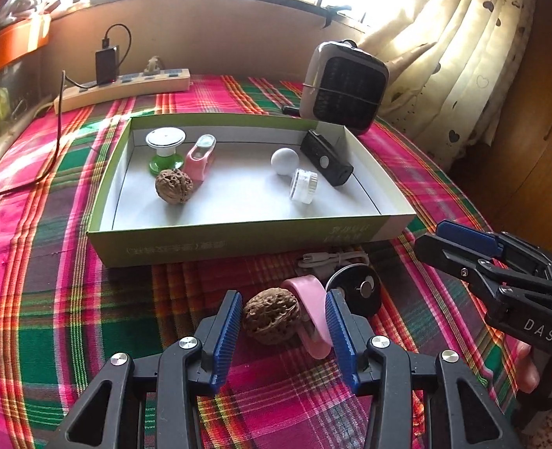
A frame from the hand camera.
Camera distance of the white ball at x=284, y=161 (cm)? 21.4 centimetres
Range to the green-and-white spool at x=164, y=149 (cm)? 17.1 centimetres
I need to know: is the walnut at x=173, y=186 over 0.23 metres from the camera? No
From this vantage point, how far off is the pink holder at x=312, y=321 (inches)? 4.5 inches
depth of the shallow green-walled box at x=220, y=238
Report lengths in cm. 13.5 centimetres
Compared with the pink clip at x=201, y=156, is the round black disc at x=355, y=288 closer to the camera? Yes
